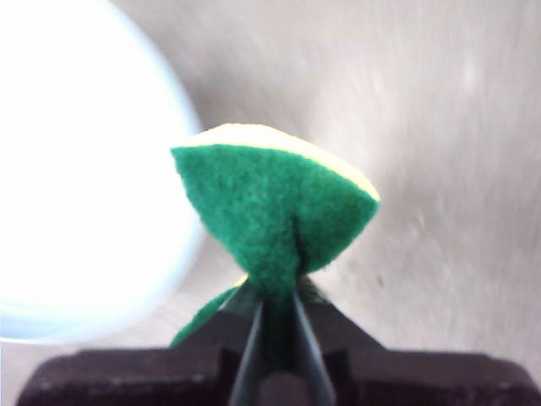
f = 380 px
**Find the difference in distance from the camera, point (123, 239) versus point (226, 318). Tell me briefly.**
It's 196 millimeters farther away.

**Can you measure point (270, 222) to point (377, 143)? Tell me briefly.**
About 230 millimeters.

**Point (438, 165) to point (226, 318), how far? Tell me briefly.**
Just about 261 millimeters.

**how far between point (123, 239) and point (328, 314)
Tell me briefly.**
Straight line: 231 millimeters.

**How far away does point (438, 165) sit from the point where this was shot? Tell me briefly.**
I'd say 304 millimeters.

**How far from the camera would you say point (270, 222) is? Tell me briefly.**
I'd estimate 110 millimeters.

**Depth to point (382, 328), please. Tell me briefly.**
Estimated at 278 millimeters.

